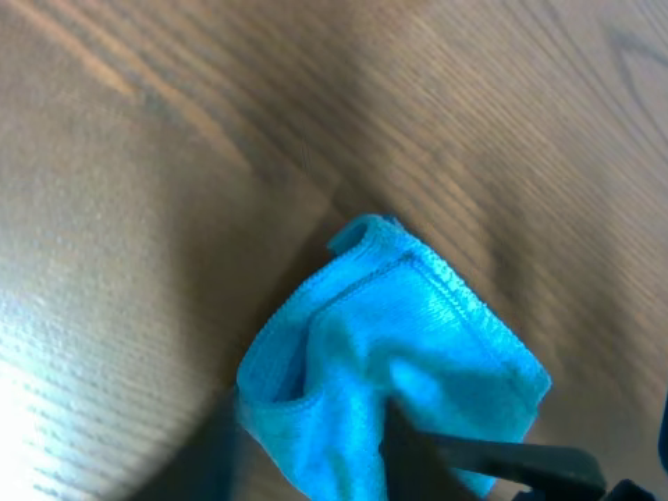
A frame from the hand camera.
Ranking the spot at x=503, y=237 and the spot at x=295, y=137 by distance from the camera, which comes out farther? spot at x=503, y=237
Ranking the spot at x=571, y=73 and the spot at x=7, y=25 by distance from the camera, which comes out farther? spot at x=571, y=73
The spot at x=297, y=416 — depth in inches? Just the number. 7.4
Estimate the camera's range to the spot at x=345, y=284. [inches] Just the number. 8.2
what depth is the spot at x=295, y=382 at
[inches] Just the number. 8.0
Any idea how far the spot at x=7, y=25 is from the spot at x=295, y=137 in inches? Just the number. 5.3
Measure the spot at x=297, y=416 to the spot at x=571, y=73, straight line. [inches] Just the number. 12.3
